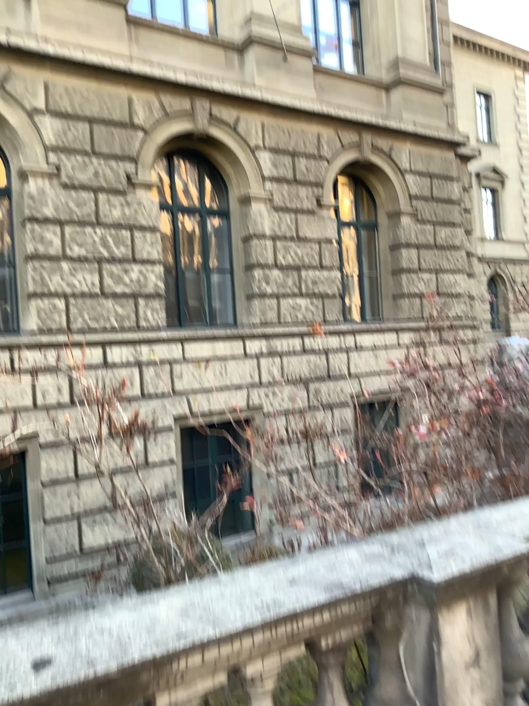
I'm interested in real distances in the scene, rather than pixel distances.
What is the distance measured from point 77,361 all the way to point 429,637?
1620 mm

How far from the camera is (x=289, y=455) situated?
2350 millimetres

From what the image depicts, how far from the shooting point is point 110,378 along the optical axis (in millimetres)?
2477

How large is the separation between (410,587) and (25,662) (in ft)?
3.62

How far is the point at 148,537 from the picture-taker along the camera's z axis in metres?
2.28

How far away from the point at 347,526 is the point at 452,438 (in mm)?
977

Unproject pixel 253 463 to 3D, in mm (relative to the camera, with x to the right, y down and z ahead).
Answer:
(-37, 441, 2180)

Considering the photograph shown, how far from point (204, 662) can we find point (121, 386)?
2.88 feet

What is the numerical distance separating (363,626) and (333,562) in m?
0.20

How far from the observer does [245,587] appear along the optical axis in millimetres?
1586

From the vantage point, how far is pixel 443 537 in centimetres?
200

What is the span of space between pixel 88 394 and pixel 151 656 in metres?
0.81

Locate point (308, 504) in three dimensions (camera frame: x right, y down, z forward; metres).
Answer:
(0.18, 0.62, 2.27)

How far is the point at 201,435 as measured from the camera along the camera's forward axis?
2.21m

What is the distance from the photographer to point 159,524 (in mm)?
2289

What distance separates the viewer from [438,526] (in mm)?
2127

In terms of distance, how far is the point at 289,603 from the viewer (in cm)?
154

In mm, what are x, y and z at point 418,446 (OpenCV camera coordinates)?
(756, 493, 2836)
